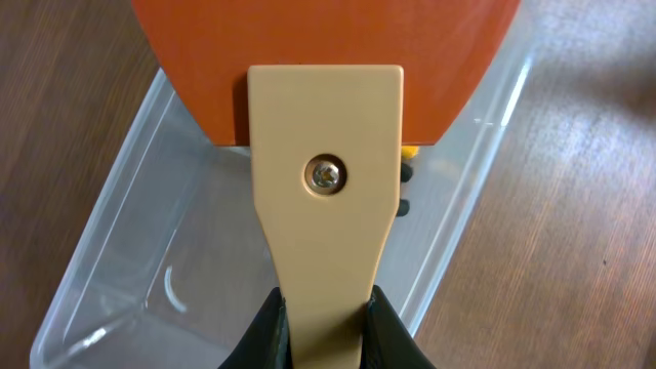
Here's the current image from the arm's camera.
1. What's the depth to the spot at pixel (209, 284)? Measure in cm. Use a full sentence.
The distance from the camera to the spot at pixel (209, 284) is 27.9 cm.
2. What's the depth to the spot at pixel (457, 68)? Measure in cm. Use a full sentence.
The distance from the camera to the spot at pixel (457, 68) is 7.0 cm.
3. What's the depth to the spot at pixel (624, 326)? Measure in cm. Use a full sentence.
The distance from the camera to the spot at pixel (624, 326) is 29.1 cm.
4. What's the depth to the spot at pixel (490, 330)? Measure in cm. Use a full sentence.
The distance from the camera to the spot at pixel (490, 330) is 28.7 cm.
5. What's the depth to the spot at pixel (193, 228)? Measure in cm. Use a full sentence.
The distance from the camera to the spot at pixel (193, 228) is 27.9 cm.
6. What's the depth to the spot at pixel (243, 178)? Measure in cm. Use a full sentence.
The distance from the camera to the spot at pixel (243, 178) is 28.1 cm.
